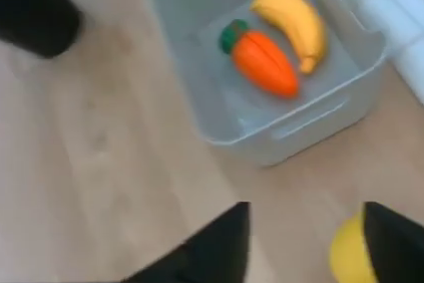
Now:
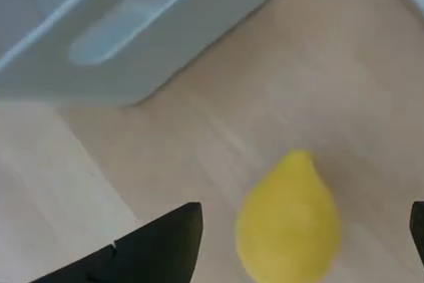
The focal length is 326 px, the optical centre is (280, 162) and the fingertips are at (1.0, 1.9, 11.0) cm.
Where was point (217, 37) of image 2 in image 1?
[325, 137]
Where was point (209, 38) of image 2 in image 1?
[326, 137]
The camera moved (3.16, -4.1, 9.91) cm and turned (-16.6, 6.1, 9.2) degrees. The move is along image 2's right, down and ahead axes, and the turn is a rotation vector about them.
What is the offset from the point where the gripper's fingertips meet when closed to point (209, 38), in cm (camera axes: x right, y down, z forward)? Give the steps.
Match in image 1: (326, 137)
Lens distortion: small
Without the rotation = (326, 137) rotated by (16.6, -6.1, -9.2) degrees = (280, 33)
Shift in x = 280 − 209 = 71 px
Pixels from centre = 280 − 280 = 0 px
Depth = (focal length × move right − pixels from centre × move ahead) ÷ shift = (326 × 3.16 − 0 × 9.91) ÷ 71 = (1030.16 − 0) ÷ 71 = 1030.16 ÷ 71 = 14.5 cm
Right of the camera = (x − centre x) × depth ÷ focal length = (209 − 280) × 14.5 ÷ 326 = -3.2 cm
Down from the camera = (y − centre y) × depth ÷ focal length = (38 − 162) × 14.5 ÷ 326 = -5.5 cm
From the fingertips = (right, down, depth) − fingertips = (-3.2, -5.5, 14.5) − (1.0, 1.9, 11.0) = (-4.2, -7.4, 3.5) cm
Between the fingers? no
